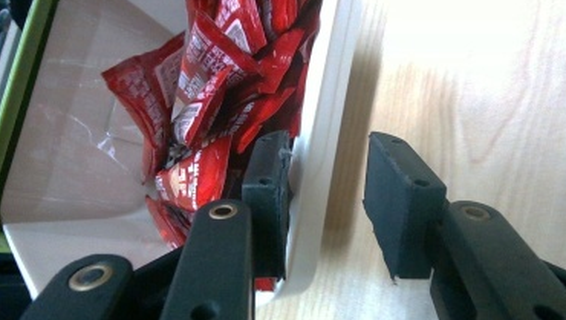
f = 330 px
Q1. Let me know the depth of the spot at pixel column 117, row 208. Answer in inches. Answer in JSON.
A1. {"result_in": 8.2}

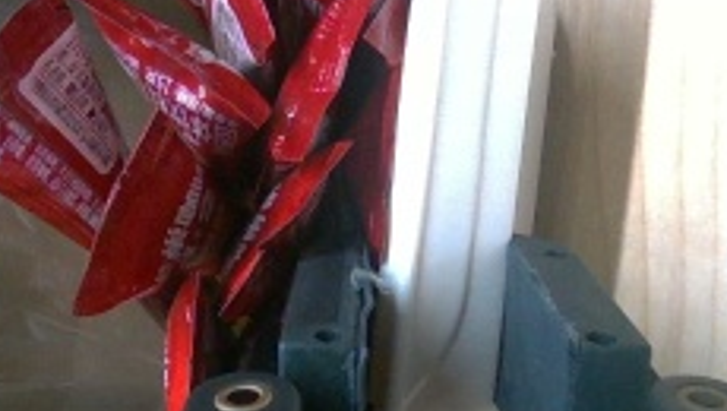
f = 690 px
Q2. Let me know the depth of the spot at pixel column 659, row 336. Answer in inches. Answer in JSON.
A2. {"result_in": 4.9}

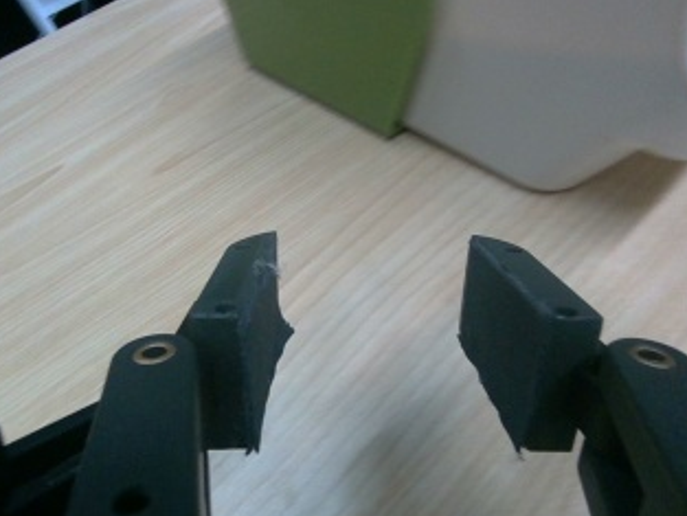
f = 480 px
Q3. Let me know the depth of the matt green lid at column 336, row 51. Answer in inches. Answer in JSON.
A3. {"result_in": 7.7}

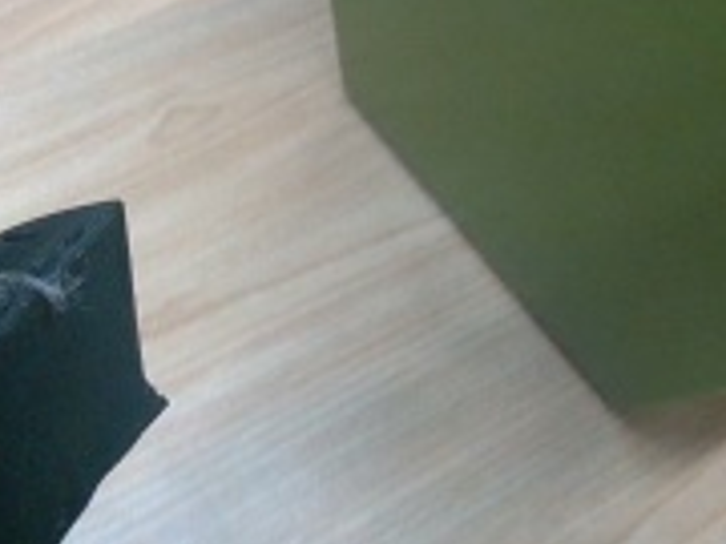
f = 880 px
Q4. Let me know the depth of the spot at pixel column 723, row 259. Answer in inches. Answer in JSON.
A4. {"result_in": 4.9}

